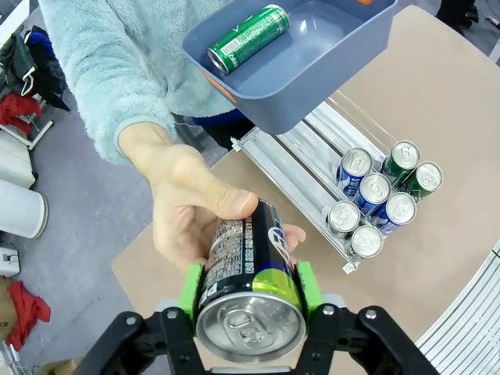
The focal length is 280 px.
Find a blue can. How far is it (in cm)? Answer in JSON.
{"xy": [356, 163], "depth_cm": 43.8}
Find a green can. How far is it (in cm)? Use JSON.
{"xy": [266, 25], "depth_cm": 37.2}
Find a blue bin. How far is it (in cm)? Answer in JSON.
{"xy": [337, 31], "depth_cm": 38.2}
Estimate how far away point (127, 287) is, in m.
0.621
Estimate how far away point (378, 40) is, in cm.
31.9
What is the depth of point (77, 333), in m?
1.537
